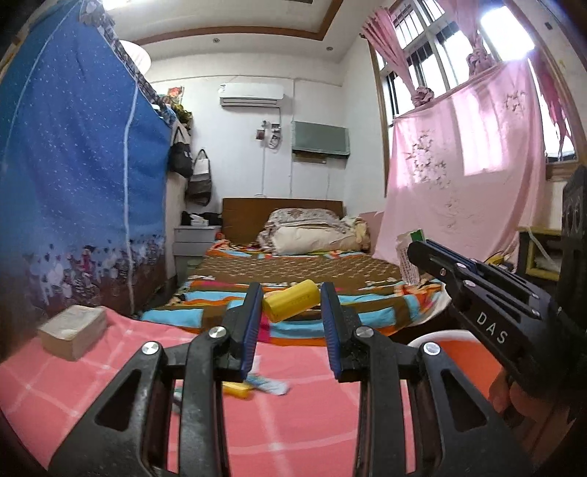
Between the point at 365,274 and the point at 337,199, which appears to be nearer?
the point at 365,274

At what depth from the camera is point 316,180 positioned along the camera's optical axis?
267.3 cm

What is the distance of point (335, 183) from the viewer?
2709mm

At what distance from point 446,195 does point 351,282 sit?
0.84 metres

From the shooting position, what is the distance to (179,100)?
7.568ft

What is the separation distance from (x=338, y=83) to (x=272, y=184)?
1.80m

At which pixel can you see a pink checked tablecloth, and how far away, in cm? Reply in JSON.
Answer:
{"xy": [294, 414], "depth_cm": 17.6}

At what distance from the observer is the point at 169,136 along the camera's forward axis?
158.6 cm

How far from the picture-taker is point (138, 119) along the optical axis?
3.283 feet

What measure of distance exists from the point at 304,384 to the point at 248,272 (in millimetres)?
1107

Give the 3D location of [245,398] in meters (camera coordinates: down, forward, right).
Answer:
(0.181, 0.197, -0.048)

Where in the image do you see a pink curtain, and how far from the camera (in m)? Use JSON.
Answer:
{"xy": [465, 161], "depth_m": 0.975}

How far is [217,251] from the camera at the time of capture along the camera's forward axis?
71.98 inches

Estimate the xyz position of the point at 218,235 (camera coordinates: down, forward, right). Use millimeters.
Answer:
(16, 2157, -707)

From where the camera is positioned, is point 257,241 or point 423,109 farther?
point 257,241

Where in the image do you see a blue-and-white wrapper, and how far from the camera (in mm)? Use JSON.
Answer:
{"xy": [268, 383], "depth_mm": 221}

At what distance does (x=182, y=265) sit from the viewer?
6.453ft

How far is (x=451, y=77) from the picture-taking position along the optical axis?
947 millimetres

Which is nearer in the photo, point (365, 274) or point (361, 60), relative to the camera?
point (365, 274)

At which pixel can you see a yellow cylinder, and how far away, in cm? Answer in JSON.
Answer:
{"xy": [292, 301], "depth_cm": 11.1}

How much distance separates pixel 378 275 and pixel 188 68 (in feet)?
11.13
